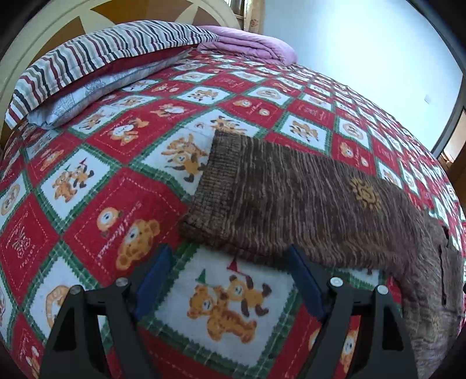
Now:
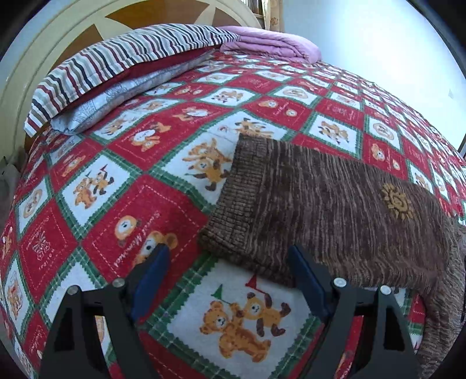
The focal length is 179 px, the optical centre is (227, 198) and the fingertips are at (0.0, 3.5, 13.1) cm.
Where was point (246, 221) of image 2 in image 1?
[224, 209]
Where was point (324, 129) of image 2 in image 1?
[295, 128]
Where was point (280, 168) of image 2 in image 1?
[254, 161]
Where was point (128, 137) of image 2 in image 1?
[106, 131]
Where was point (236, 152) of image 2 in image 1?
[212, 147]
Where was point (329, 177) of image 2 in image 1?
[299, 171]
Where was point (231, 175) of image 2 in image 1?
[208, 167]
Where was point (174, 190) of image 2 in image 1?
[155, 181]
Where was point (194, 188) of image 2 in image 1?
[174, 179]
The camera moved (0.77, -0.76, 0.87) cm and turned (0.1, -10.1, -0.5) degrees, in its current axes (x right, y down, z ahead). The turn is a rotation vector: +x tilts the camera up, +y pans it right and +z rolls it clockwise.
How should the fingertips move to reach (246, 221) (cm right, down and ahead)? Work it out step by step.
Match in image 1: (224, 209)
Lens distortion: small
With the camera's turn undone = (224, 209) rotated by (-0.1, 10.1, 0.5) degrees = (256, 210)
Disparity in y = 210 - 221 = -11 px
Pixels from centre = 210 - 198 = 12 px
Depth = (focal length * move down - pixels from centre * move ahead) / disparity = (179 * (-0.76) - 12 * 0.87) / (-11) = (-136.04 - 10.44) / (-11) = -146.48 / (-11) = 13.3 cm
Right of the camera = (x - centre x) * depth / focal length = (246 - 227) * 13.3 / 179 = 1.4 cm
Down from the camera = (y - centre y) * depth / focal length = (221 - 198) * 13.3 / 179 = 1.7 cm
From the fingertips = (right, down, depth) - fingertips = (1.4, 1.7, 13.3) - (0.0, 3.5, 13.1) = (1.4, -1.8, 0.2) cm
Between the fingers? maybe
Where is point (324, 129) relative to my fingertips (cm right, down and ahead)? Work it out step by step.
Match in image 1: (295, 128)
Lens distortion: too large to triangulate
Depth by eye: about 21.8 cm
Right of the camera: about 14.2 cm
Down from the camera: about -10.0 cm
From the fingertips = (right, down, depth) - fingertips = (14.2, -10.0, 21.8) - (0.0, 3.5, 13.1) = (14.2, -13.5, 8.7) cm
Between the fingers? no
